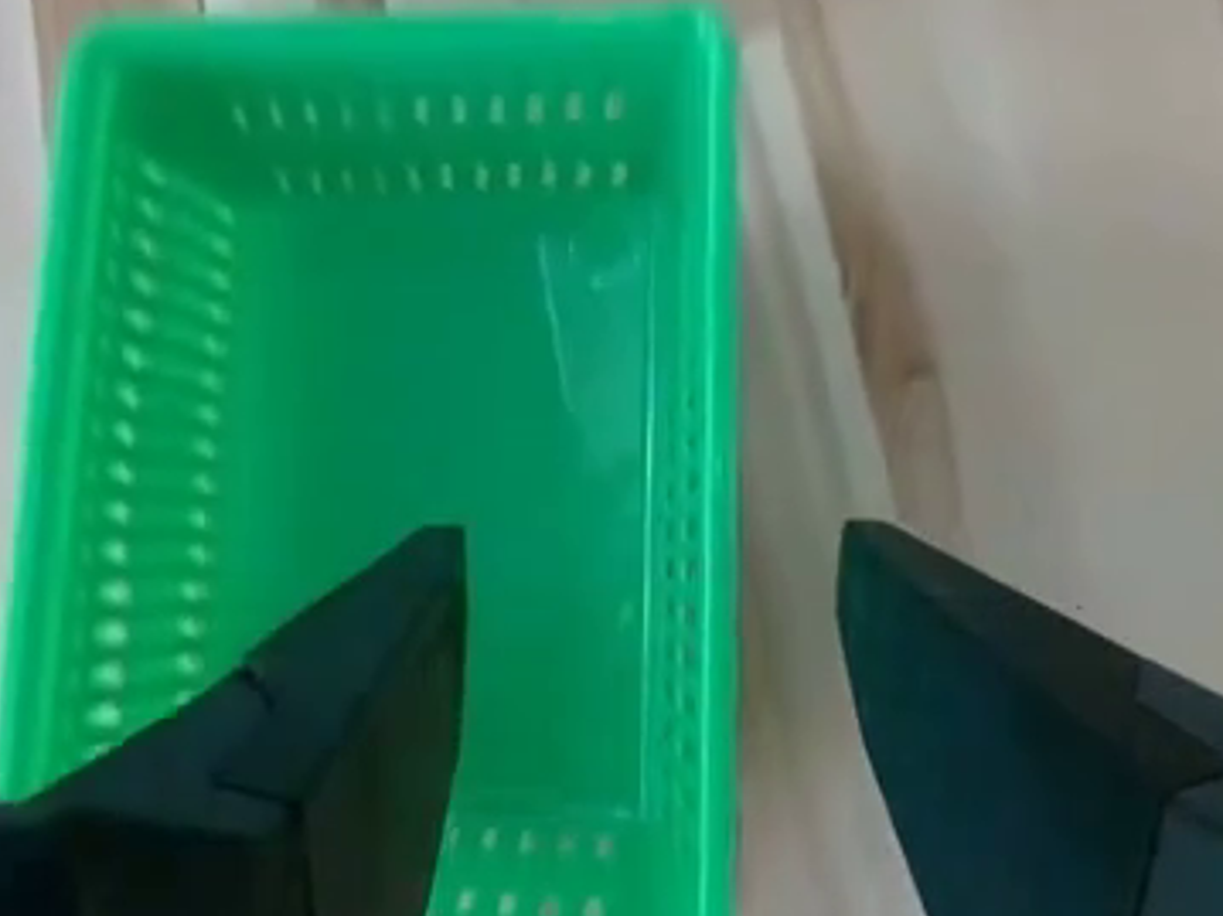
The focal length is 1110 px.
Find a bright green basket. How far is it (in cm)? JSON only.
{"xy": [373, 413], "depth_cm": 23.8}
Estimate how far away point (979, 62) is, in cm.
24.1
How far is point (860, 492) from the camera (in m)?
0.23
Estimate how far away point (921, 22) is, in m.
0.24
